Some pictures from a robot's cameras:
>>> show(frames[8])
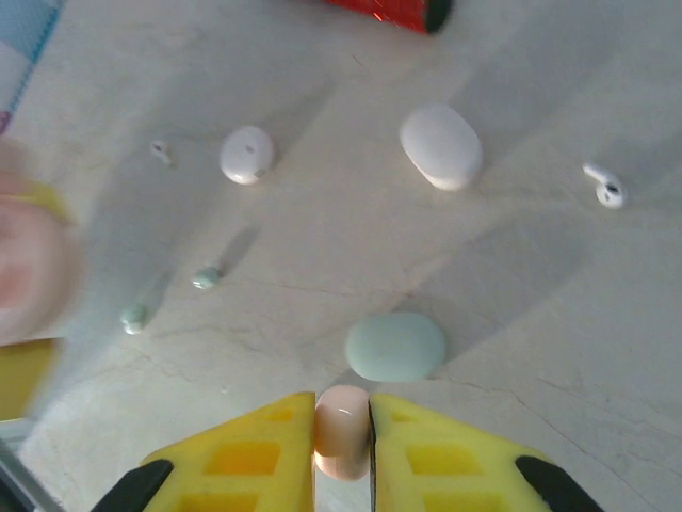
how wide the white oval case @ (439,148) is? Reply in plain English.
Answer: It measures about 1.6 in.
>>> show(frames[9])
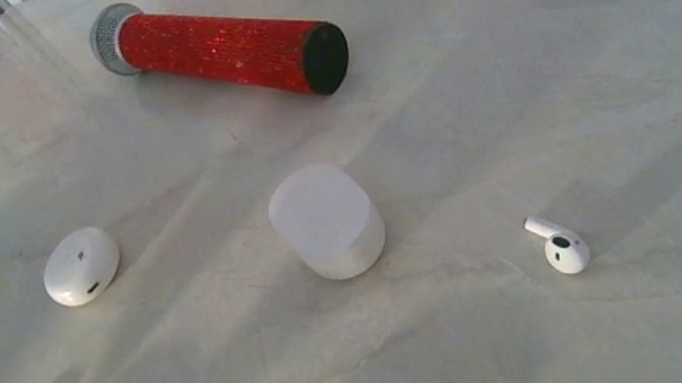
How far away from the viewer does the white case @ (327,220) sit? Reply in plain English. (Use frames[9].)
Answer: The white case @ (327,220) sits about 10.4 in away.
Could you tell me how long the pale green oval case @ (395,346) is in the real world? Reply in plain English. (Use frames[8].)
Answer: I'd guess 2.4 in.
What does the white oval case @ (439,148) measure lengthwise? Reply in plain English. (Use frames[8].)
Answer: Somewhere around 2.4 in.
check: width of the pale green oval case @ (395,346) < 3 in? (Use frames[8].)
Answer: Yes.
